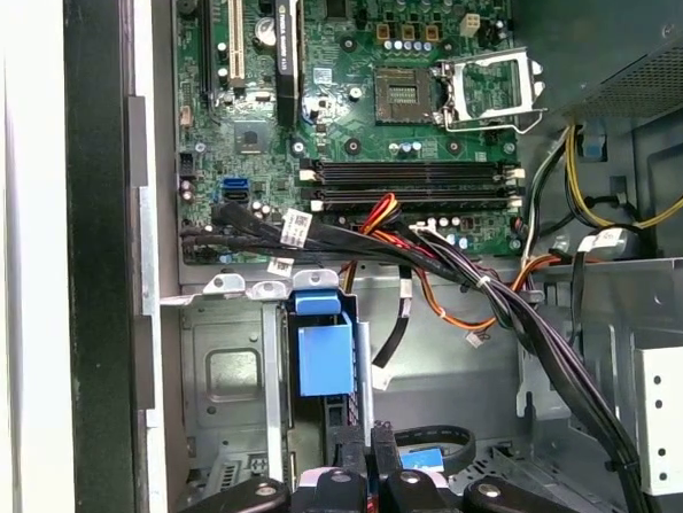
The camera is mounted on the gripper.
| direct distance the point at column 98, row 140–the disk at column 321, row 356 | 10.8 cm |
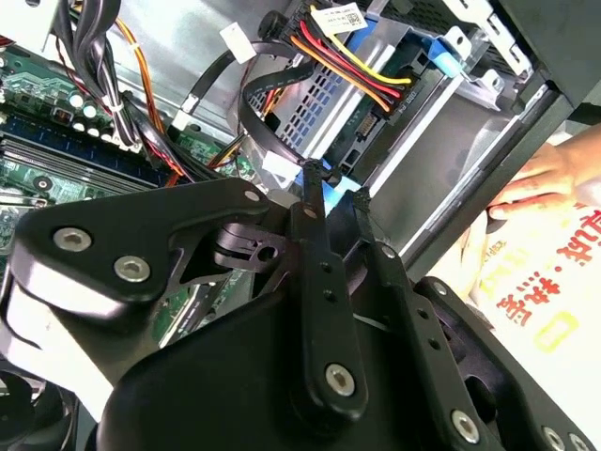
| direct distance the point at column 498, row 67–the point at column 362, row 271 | 13.7 cm |
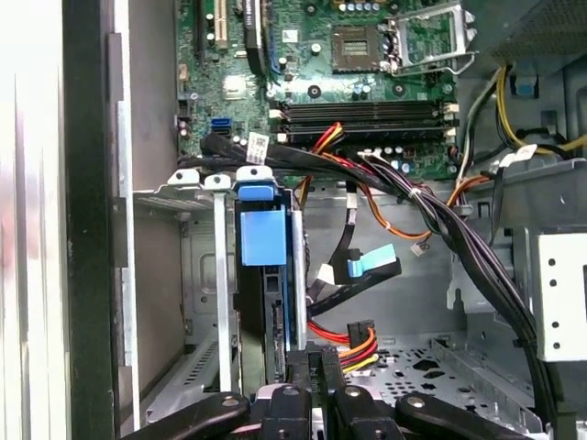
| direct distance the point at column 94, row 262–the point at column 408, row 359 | 24.5 cm |
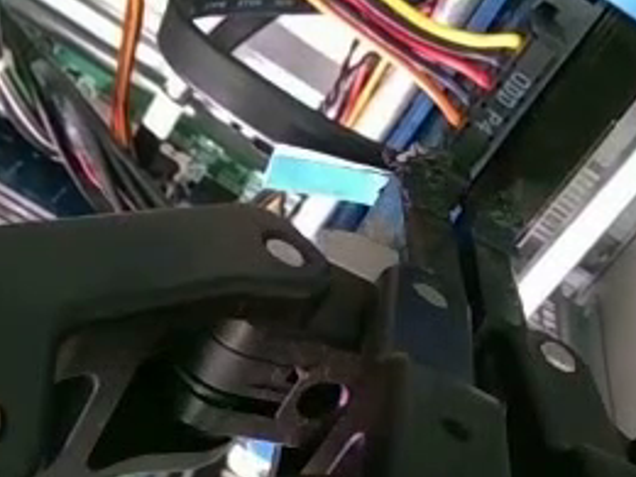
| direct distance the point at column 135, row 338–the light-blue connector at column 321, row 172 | 6.0 cm |
